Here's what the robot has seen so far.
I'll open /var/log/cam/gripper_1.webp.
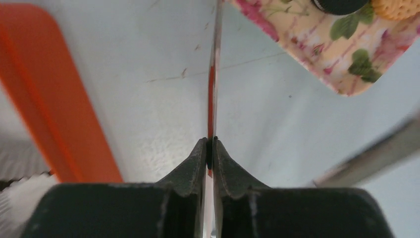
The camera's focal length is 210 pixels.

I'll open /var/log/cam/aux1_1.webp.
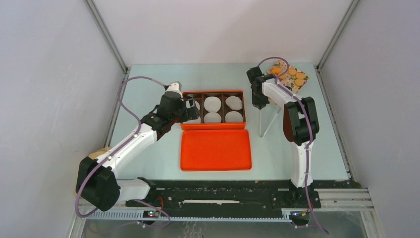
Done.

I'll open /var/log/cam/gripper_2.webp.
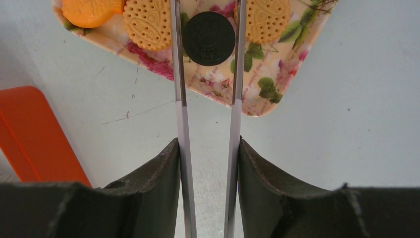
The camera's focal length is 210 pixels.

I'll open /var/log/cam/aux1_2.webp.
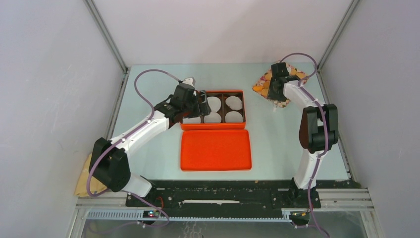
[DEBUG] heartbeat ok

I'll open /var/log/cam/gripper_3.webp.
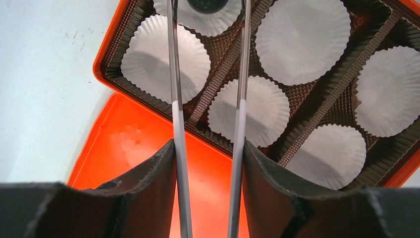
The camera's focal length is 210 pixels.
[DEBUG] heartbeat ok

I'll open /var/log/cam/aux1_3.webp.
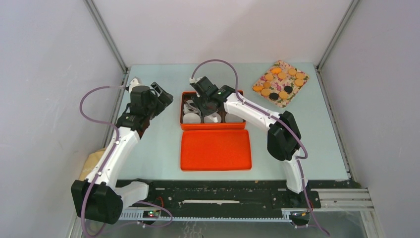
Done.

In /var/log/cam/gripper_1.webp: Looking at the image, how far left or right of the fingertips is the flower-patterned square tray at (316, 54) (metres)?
0.082 right
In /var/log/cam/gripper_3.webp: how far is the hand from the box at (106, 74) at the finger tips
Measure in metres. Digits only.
0.134
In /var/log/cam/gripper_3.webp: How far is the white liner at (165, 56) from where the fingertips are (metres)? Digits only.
0.138
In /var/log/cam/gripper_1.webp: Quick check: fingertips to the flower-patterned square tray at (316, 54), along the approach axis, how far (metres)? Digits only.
0.060
